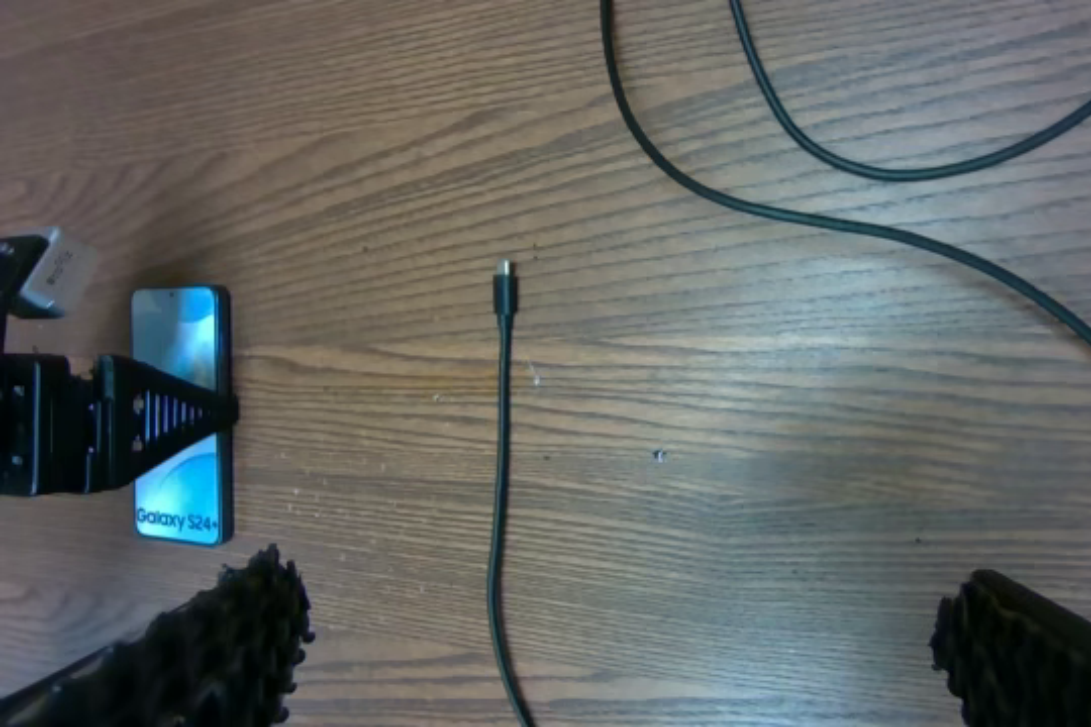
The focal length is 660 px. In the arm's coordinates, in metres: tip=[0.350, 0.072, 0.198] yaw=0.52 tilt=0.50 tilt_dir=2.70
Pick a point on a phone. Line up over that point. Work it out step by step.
Phone: pixel (176, 314)
Going straight down, the gripper lands at: (780, 428)
Error right in the picture ≈ -0.358 m
Error up in the picture ≈ 0.053 m
Picture right, in the arm's axes = (cos(yaw), sin(yaw)) = (cos(0.52), sin(0.52)) = (0.868, 0.497)
Picture up, in the arm's axes = (-sin(yaw), cos(yaw)) = (-0.497, 0.868)
Move = error right × picture right + error up × picture up = -0.358 × (0.868, 0.497) + 0.053 × (-0.497, 0.868) = (-0.337, -0.132) m
Target = tip + move = (0.350, 0.072) + (-0.337, -0.132) = (0.013, -0.060) m
Length of the move = √((-0.337)² + (-0.132)²) = 0.362 m
Lined up before the move (within 0.02 m)? 0.362 ≥ 0.02, so no
